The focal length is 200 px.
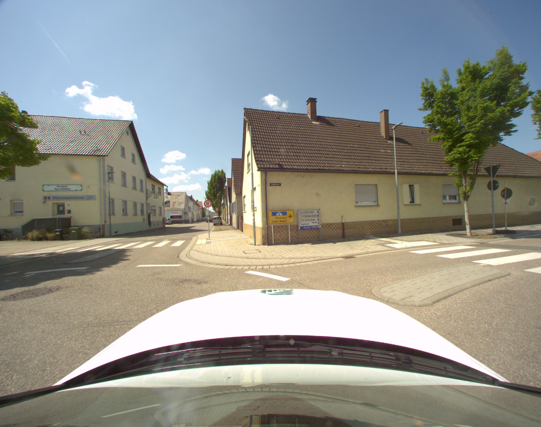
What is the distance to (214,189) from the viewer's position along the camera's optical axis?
3576cm

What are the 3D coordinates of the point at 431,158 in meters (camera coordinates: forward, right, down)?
(14.68, 11.40, -3.82)

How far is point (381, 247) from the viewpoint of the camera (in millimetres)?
8807

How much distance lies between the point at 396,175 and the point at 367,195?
2041 mm

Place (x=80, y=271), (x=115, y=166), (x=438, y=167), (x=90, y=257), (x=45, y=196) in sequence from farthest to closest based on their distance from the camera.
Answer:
(x=115, y=166) > (x=45, y=196) > (x=438, y=167) > (x=90, y=257) > (x=80, y=271)

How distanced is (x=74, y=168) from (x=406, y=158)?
93.5 feet

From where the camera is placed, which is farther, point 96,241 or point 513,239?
point 96,241

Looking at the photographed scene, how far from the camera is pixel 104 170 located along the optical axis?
20.2m

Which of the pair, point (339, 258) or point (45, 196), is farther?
point (45, 196)

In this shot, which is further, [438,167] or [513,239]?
[438,167]

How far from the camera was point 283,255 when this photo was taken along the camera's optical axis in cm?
787

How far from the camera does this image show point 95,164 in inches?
768

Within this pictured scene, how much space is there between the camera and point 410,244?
359 inches

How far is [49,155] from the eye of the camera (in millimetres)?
10617

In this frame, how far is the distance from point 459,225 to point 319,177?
11.1 metres

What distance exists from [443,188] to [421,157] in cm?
260

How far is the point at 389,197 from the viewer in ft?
41.2

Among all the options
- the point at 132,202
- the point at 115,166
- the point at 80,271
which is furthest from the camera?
the point at 132,202

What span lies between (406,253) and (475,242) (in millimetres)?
4846

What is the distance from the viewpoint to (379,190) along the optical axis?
40.6ft

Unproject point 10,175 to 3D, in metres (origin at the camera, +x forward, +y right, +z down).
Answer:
(10.39, -13.53, -1.86)

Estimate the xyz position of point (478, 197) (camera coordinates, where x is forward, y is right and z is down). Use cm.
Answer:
(1483, 1496, -107)

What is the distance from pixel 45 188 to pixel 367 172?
2728 cm
